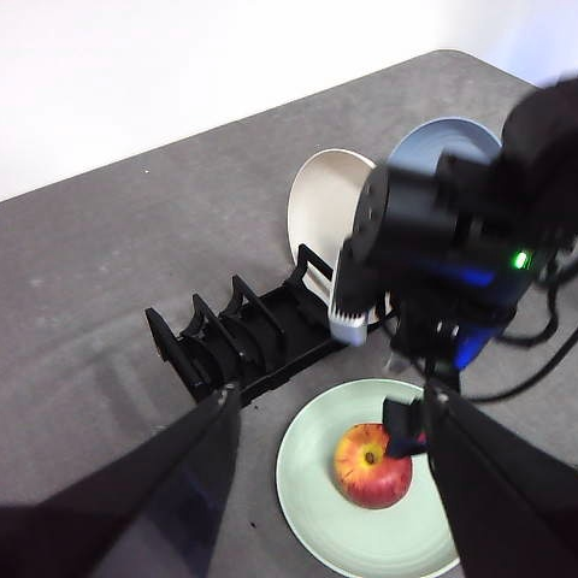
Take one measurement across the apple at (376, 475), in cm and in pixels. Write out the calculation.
Physical span ≈ 7.2 cm
Edges: (343, 436), (397, 500)
Span in pixels = √((397 − 343)² + (500 − 436)²) = 84 px
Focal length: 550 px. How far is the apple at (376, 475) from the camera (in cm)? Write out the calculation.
Depth = focal length × physical span ÷ span in pixels = 550 × 7.2 ÷ 84 = 47.1 cm
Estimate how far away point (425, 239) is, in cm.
30.7
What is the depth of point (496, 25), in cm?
124.9
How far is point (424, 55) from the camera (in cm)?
116.1
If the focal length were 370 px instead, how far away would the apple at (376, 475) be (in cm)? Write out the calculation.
Depth = focal length × physical span ÷ span in pixels = 370 × 7.2 ÷ 84 = 31.7 cm
